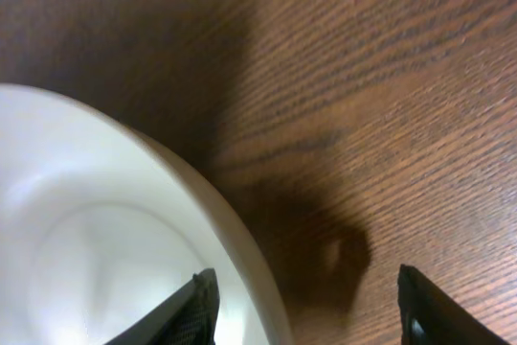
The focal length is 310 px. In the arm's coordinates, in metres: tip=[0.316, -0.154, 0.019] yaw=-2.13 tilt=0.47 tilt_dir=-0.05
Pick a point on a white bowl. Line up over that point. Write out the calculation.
White bowl: at (117, 223)
Where the gripper would land: (317, 258)
Gap right in the picture ≈ -0.093 m
Gap up in the picture ≈ 0.009 m
Picture right, in the arm's axes = (cos(yaw), sin(yaw)) = (cos(-2.13), sin(-2.13)) = (-0.531, -0.848)
Picture up, in the arm's axes = (-sin(yaw), cos(yaw)) = (0.848, -0.531)
Move = gap right * picture right + gap up * picture up = -0.093 * (-0.531, -0.848) + 0.009 * (0.848, -0.531) = (0.057, 0.074) m
Goal = tip + move = (0.316, -0.154) + (0.057, 0.074) = (0.373, -0.080) m
Length of the move = sqrt(0.057^2 + 0.074^2) = 0.093 m
Lined up before the move (within 0.02 m)? 0.093 >= 0.02, so no
